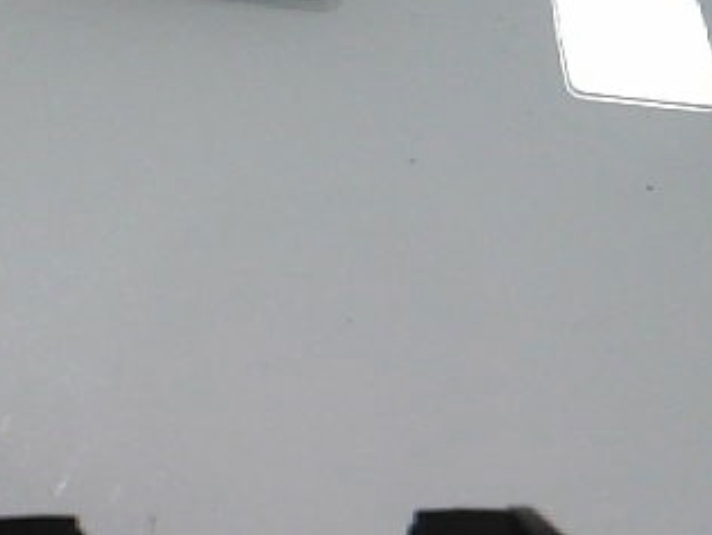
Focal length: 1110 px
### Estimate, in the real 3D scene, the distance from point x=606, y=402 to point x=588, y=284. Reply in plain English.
It comes to 5 centimetres.

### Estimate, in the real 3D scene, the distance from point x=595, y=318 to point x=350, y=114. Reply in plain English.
It comes to 13 centimetres.

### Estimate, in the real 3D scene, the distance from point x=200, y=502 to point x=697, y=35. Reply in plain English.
It comes to 33 centimetres.

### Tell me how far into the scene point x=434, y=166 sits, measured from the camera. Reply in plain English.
Depth: 46 centimetres.

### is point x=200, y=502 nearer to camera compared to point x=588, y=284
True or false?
true

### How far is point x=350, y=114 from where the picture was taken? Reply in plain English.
I'd estimate 47 centimetres.

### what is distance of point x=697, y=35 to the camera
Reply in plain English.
54 centimetres, roughly.

